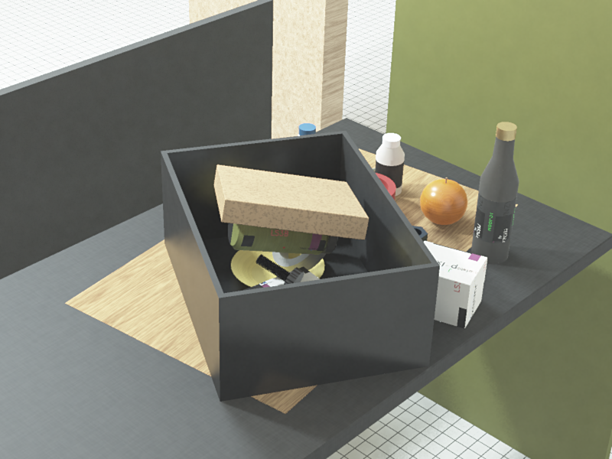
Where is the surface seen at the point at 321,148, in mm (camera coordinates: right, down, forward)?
(25, -130, 1843)

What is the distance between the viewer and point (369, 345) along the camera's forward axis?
1.563 meters

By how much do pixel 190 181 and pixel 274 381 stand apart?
404 millimetres

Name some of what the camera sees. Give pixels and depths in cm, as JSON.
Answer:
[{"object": "bolt", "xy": [280, 271], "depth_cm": 161.6}]

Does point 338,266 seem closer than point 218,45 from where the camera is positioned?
Yes

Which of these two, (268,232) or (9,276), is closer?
(268,232)

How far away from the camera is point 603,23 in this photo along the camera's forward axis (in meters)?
1.957

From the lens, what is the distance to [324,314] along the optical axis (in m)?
1.512

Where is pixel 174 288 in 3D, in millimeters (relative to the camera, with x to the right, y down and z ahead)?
(-201, 89, 1758)

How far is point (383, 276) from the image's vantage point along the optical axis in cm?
150.7

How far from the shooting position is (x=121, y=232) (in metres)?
1.887

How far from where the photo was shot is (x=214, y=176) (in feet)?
5.948

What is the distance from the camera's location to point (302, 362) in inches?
60.84

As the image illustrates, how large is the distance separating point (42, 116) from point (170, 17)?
2.633 metres

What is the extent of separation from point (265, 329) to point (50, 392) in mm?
306

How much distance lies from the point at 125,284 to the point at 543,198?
2.809 ft

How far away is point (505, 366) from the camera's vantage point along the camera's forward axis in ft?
7.966

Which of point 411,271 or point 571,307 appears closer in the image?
point 411,271
